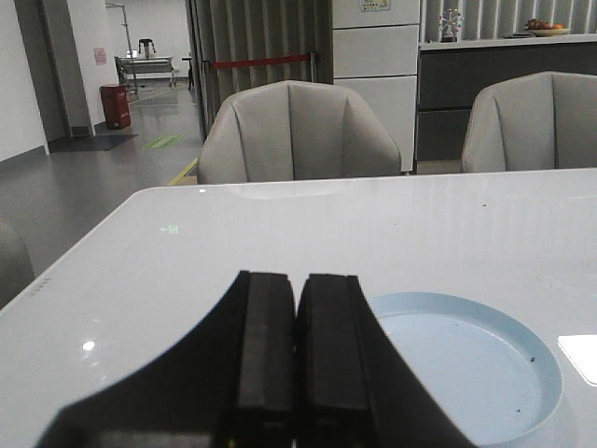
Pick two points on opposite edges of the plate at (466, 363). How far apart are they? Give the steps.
Physical span ≈ 15.6 cm
Edge pixels: (425, 293), (535, 427)
Span in the image = √((535 − 425)² + (427 − 293)²) = 173 px
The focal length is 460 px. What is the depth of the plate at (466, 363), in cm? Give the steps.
Distance = focal length × physical span ÷ span in the image = 460 × 15.6 ÷ 173 = 41.5 cm
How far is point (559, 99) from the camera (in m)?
1.071
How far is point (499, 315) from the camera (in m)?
0.424
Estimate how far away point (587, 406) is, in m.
0.338
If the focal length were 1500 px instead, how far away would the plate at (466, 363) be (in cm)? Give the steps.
Distance = focal length × physical span ÷ span in the image = 1500 × 15.6 ÷ 173 = 135.3 cm
